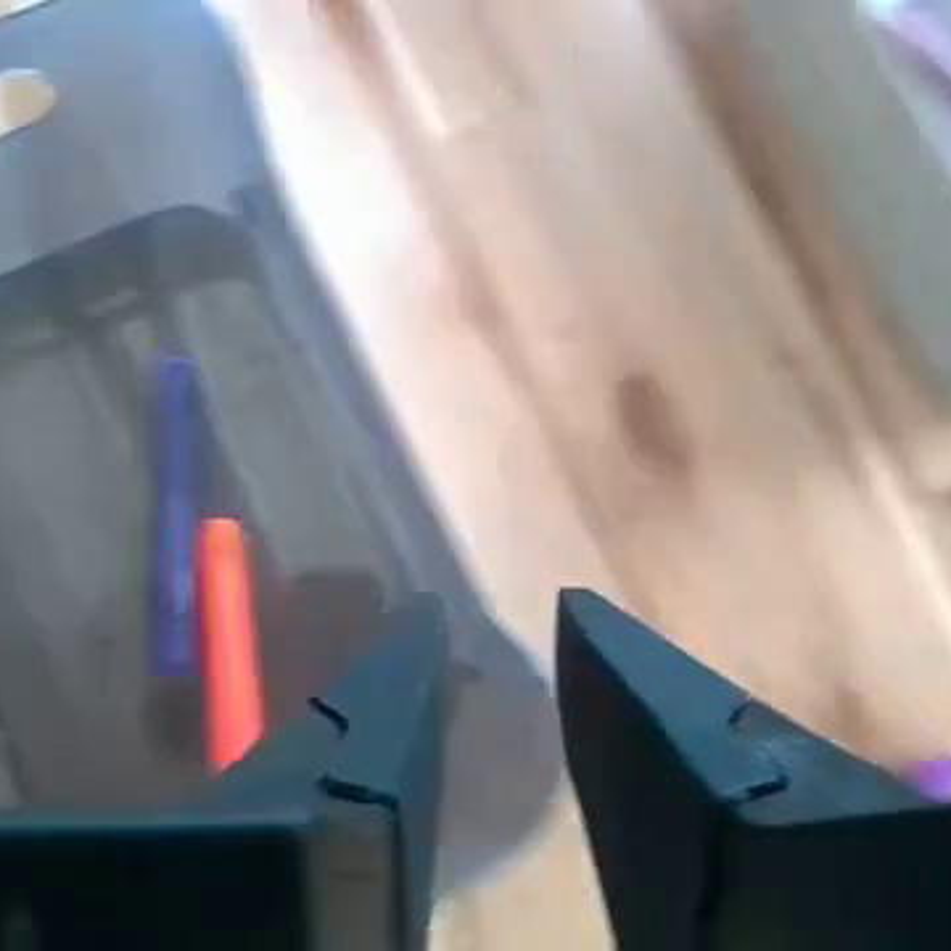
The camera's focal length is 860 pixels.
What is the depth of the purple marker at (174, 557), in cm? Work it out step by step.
Actual span: about 8.8 cm
Opposite edges: (174, 357), (174, 674)
Span in the image = 674 - 357 = 317 px
Depth = focal length * actual span / span in the image = 860 * 8.8 / 317 = 23.9 cm
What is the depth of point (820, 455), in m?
0.262
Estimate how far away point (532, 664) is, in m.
0.244
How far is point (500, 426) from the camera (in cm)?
25.4
